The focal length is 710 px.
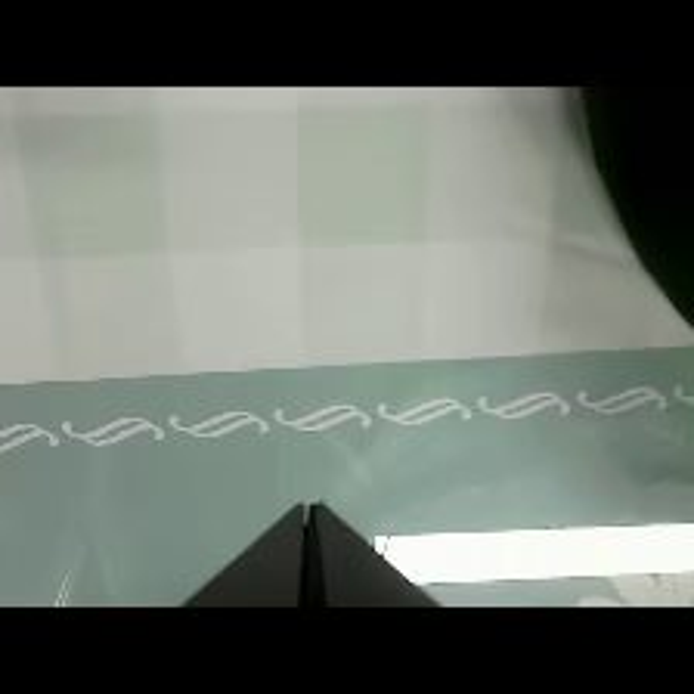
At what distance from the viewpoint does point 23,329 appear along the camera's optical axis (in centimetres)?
23.1

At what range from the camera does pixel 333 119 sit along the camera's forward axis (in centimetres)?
21.4

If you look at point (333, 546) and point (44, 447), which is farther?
point (44, 447)

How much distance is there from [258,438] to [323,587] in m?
0.10

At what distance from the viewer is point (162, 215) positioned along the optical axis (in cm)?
22.0

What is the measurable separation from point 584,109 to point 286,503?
0.546ft

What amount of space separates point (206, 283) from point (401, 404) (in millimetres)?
81

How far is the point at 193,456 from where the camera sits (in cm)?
25.6

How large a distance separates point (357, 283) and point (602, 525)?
144 mm

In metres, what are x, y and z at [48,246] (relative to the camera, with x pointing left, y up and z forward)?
(0.079, 0.043, 0.221)

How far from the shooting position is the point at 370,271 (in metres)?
0.23

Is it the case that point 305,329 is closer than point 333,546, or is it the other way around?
point 333,546

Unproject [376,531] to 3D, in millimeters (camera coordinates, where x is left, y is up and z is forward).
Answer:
(-29, -57, 275)

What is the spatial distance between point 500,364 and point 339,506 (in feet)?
0.26

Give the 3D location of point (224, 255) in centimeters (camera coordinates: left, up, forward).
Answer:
(2.4, 4.2, 22.7)

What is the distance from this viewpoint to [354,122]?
8.48 inches

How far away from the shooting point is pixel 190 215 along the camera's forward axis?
22.1 cm

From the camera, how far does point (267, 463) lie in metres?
0.26

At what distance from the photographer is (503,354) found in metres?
0.25
